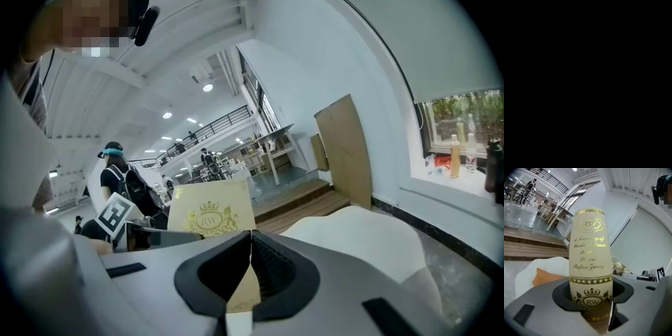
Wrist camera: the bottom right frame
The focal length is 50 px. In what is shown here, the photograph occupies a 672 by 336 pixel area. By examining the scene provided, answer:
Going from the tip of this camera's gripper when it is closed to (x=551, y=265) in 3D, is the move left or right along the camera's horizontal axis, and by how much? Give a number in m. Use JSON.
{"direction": "left", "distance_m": 0.435}

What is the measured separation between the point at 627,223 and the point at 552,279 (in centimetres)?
177.3

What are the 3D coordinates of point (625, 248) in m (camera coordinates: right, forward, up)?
(0.891, 0.998, 0.075)

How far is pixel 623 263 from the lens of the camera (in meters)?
1.010

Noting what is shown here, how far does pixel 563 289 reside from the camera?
0.223ft

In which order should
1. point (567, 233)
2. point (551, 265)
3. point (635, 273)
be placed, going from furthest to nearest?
point (567, 233) → point (635, 273) → point (551, 265)

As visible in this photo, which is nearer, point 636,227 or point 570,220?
point 636,227

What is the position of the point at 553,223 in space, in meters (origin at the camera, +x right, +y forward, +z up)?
(-1.565, 1.825, 1.242)

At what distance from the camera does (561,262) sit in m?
0.571

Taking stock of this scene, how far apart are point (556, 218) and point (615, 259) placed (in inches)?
73.38

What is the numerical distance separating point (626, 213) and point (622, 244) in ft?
2.602

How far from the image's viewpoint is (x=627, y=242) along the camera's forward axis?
975 mm

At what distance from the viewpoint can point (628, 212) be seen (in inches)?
30.55

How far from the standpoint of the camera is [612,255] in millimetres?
1142

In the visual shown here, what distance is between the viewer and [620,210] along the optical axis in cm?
87.7

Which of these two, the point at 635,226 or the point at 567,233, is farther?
the point at 567,233

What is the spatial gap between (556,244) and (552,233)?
41.5 cm

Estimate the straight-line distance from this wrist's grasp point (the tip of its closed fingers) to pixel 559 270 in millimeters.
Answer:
561

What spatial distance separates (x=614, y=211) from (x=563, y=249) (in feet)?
5.721

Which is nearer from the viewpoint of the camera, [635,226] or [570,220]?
[635,226]

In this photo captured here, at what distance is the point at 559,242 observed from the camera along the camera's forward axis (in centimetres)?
132.0

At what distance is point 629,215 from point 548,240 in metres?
2.024

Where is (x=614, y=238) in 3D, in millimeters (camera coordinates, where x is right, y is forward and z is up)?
(607, 1043, 315)

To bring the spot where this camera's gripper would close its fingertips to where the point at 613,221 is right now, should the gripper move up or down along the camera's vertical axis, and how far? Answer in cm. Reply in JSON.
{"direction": "up", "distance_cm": 77.2}

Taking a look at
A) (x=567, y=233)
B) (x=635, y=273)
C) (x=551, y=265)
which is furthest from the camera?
(x=567, y=233)

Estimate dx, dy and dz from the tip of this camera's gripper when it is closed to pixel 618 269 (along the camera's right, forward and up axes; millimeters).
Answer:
(732, 932, -386)

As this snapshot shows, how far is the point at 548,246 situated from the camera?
1.005 metres
